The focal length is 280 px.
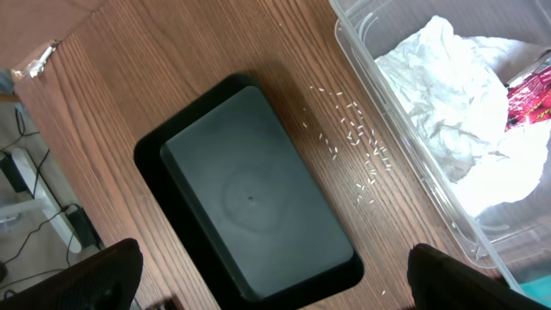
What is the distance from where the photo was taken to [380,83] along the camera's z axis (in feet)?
0.860

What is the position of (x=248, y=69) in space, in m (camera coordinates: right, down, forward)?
(-0.035, -0.108, 0.349)

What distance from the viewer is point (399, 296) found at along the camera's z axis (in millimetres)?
339

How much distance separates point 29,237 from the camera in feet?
5.454

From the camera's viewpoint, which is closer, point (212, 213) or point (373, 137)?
point (373, 137)

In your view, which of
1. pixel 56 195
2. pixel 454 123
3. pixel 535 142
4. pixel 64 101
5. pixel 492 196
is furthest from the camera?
pixel 56 195

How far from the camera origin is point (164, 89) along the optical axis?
0.378m

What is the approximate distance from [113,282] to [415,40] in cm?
31.4

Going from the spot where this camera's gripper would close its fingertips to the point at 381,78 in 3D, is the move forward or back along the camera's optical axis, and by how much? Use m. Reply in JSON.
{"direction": "forward", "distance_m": 0.154}

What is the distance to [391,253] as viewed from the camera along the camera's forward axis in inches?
13.20

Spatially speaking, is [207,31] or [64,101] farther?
[64,101]

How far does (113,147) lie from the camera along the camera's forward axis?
40.8cm

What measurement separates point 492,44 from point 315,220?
263mm

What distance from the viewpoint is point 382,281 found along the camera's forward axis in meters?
0.342

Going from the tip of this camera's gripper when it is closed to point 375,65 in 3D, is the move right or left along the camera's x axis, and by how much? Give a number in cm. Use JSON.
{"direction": "right", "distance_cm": 8.9}

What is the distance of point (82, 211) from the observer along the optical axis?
5.109 feet

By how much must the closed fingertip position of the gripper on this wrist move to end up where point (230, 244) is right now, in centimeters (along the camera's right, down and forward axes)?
(-6.2, 8.6, 28.5)

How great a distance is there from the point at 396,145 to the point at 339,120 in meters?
0.070

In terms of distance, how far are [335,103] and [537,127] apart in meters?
0.190

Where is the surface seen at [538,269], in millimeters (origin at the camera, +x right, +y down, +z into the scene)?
(281, 122, 298)

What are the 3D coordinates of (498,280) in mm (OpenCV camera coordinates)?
(246, 137, 306)

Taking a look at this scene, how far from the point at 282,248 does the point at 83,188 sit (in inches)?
12.73

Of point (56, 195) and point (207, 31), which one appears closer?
point (207, 31)

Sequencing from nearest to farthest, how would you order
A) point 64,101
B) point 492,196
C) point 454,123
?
point 454,123, point 492,196, point 64,101

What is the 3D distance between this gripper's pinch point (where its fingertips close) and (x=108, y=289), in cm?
5.0

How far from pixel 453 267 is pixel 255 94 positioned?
302 mm

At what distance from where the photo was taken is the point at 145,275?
1.388 feet
